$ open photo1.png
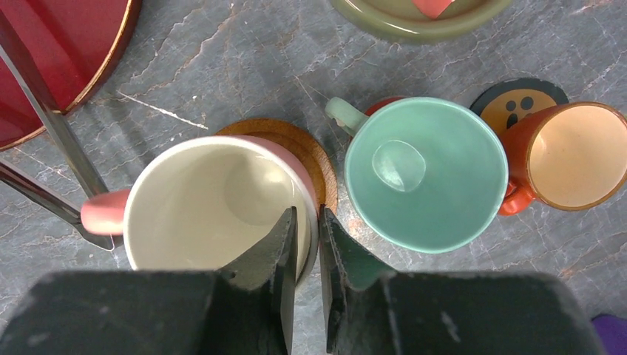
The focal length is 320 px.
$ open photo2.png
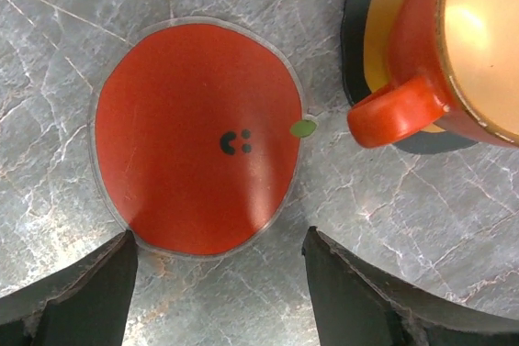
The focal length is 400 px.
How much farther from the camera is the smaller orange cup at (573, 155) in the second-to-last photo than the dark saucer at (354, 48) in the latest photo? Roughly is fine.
4 centimetres
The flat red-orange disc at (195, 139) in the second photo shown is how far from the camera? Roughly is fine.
Approximately 15 centimetres
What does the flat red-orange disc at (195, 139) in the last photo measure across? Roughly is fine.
Approximately 8 centimetres
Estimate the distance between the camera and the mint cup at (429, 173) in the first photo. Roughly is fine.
Approximately 24 centimetres
